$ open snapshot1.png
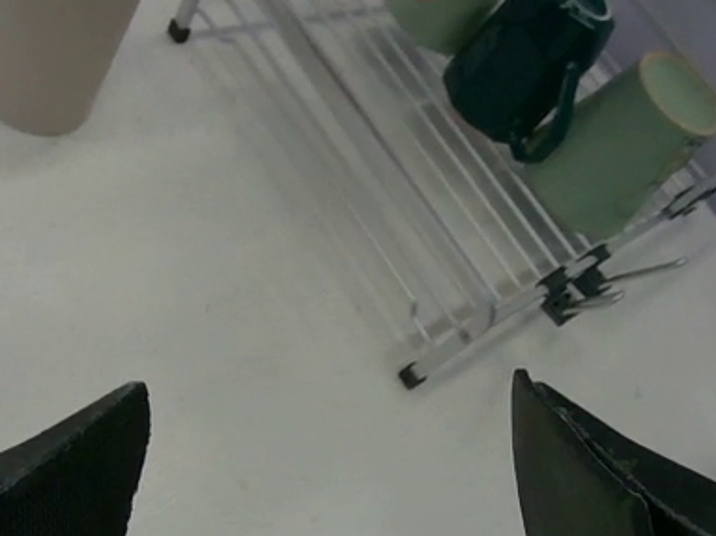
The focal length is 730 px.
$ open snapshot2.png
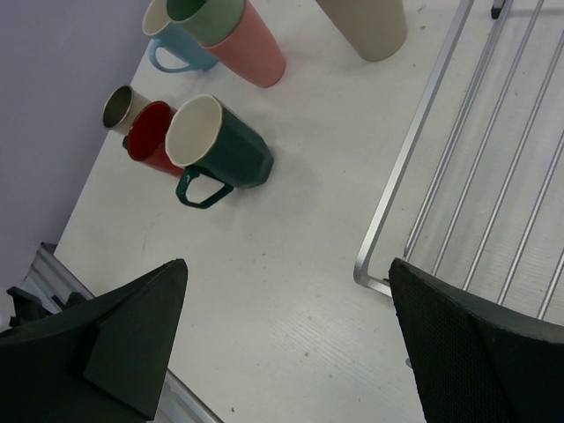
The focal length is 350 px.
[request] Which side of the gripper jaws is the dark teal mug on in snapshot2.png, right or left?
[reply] left
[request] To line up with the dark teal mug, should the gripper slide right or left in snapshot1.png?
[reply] right
